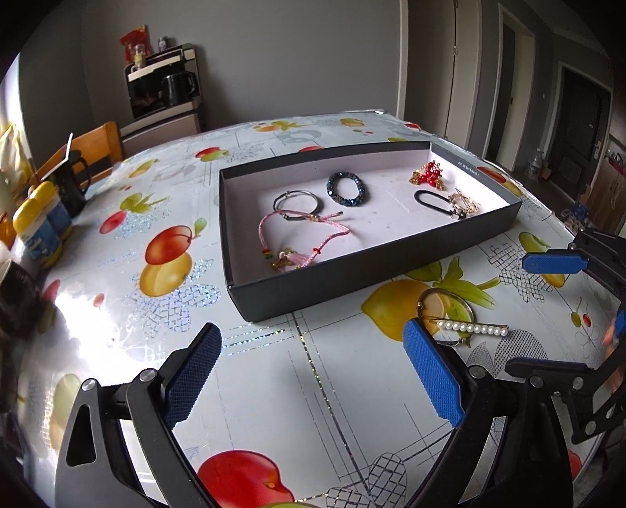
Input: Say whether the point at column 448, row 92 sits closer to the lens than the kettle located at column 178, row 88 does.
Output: nope
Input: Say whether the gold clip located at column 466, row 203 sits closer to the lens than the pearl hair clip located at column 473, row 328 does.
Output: nope
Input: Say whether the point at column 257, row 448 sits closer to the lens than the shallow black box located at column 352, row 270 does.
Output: yep
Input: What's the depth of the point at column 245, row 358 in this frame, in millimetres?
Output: The point at column 245, row 358 sits about 135 mm away.
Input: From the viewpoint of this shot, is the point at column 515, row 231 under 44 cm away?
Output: yep
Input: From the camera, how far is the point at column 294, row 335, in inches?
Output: It's about 5.7 in away.
